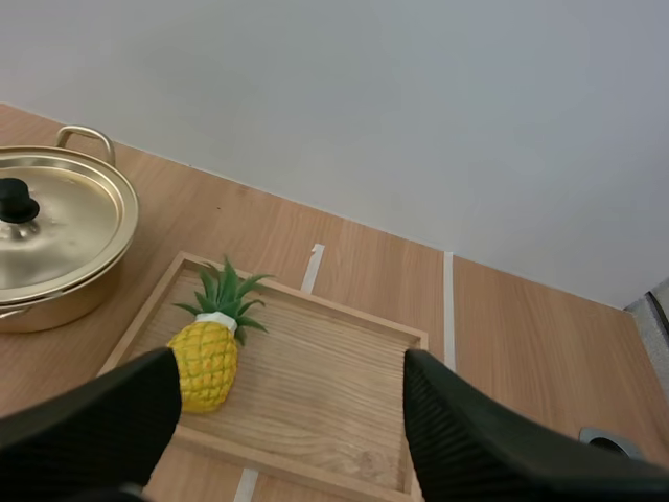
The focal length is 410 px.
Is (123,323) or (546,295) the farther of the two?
(546,295)

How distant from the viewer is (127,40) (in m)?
0.409

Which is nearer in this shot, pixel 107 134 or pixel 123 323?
pixel 123 323

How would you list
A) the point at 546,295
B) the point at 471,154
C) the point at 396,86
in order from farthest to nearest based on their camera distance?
1. the point at 546,295
2. the point at 471,154
3. the point at 396,86

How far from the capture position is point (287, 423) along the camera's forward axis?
1.093 ft

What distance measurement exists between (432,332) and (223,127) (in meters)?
0.329

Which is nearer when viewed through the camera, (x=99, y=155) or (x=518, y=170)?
(x=518, y=170)

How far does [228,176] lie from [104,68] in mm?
172

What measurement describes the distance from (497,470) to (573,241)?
0.507 metres

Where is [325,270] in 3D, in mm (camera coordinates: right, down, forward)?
(-13, 17, 457)

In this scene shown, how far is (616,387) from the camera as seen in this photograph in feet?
1.510

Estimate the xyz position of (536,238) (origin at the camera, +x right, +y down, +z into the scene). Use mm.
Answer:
(246, -20, 497)

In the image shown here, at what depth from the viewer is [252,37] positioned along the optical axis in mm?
387

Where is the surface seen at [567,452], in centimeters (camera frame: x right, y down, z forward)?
(3.5, 3.0, 6.1)

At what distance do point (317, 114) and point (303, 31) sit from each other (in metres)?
0.082

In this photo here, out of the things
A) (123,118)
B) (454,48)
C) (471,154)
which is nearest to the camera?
(454,48)

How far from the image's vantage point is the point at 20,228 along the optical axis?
0.305 metres

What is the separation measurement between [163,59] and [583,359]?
1.894ft

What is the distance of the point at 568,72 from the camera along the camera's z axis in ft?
1.195

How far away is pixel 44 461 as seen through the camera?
64 mm

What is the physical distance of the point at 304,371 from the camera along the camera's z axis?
36.6cm

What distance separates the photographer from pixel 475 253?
0.529 meters

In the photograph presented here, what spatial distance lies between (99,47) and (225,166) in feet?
0.572
